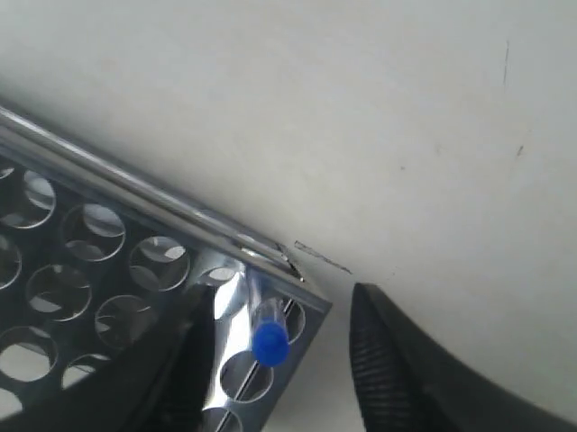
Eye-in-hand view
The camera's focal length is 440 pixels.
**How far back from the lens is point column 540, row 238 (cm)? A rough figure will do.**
30 centimeters

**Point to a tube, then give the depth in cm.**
column 268, row 335, 15 centimeters

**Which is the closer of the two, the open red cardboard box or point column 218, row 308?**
no open red cardboard box visible

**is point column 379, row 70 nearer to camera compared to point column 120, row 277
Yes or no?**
no

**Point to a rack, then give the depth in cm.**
column 109, row 261, 16 centimeters

